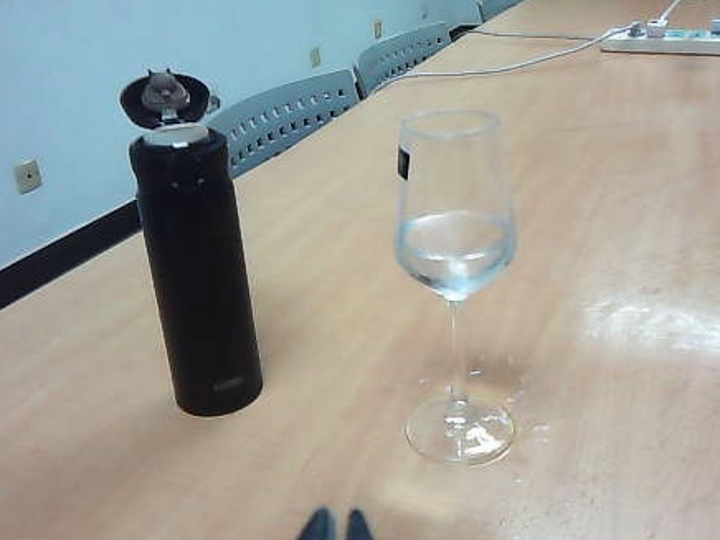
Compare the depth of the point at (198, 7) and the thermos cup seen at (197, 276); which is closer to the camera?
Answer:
thermos cup seen at (197, 276)
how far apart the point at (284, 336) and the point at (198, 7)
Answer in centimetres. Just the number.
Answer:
281
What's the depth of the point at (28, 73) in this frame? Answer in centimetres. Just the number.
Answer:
250
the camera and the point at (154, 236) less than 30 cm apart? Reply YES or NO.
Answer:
NO.
